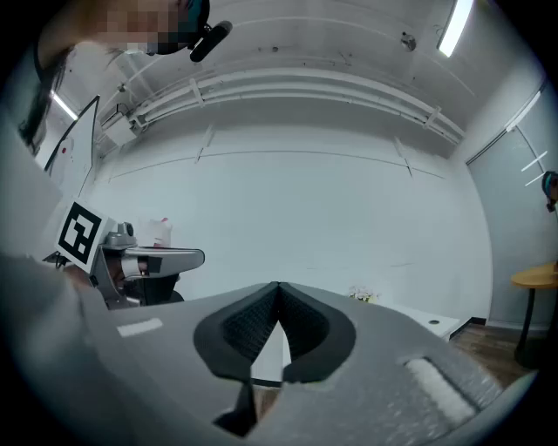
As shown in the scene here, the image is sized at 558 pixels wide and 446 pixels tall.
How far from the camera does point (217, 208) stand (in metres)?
1.055

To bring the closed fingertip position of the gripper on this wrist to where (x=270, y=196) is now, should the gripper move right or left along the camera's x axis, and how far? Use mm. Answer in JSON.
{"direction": "left", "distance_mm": 67}

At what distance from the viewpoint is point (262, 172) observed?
3.688 feet

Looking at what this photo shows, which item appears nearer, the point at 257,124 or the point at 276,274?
the point at 276,274

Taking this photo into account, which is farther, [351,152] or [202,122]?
[202,122]

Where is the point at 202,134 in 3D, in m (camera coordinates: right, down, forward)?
(-0.973, -1.086, 1.351)

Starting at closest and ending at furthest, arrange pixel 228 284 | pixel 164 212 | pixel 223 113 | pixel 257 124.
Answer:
1. pixel 228 284
2. pixel 164 212
3. pixel 257 124
4. pixel 223 113

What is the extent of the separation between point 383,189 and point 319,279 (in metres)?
0.990

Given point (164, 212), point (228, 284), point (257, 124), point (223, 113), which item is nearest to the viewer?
point (228, 284)

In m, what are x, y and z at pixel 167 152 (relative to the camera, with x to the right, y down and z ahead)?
(-1.492, -0.914, 1.324)

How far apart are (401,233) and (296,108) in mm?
1866

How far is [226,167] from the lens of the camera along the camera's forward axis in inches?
45.96

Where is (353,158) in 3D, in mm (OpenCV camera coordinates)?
(725, -615, 1128)

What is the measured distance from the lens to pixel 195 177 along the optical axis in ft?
3.828

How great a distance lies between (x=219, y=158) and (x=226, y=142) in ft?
0.813

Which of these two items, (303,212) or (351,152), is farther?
(351,152)

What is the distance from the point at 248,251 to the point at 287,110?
5.728 ft

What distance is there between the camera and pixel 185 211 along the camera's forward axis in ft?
3.504

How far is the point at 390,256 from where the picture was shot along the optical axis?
0.856 meters

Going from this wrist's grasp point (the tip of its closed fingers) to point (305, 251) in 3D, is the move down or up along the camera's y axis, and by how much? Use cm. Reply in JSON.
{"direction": "down", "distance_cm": 17.0}

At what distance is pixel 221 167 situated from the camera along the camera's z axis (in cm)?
117.2

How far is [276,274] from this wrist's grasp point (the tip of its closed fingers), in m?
0.852

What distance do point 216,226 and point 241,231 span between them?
21.8 centimetres

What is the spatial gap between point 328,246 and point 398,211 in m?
0.766

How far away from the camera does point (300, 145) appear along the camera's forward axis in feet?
3.904

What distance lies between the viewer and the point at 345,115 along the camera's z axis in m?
1.356

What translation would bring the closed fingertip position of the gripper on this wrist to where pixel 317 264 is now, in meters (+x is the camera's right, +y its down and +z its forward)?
(0.278, 0.261, 0.788)
